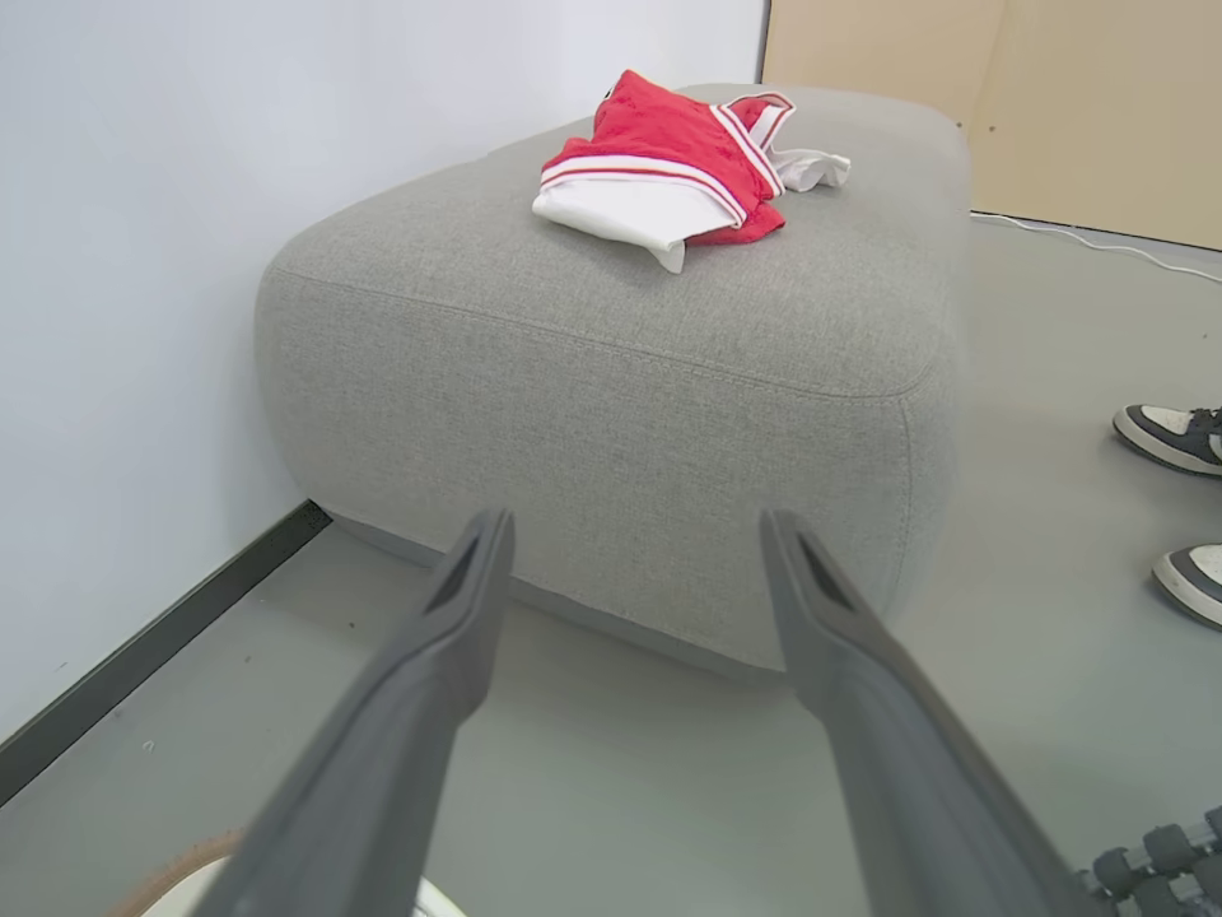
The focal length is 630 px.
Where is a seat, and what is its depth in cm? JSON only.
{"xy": [625, 369], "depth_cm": 37.9}
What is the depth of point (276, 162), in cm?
52.6
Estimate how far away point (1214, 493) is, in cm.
84.4
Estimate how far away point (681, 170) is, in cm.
41.3
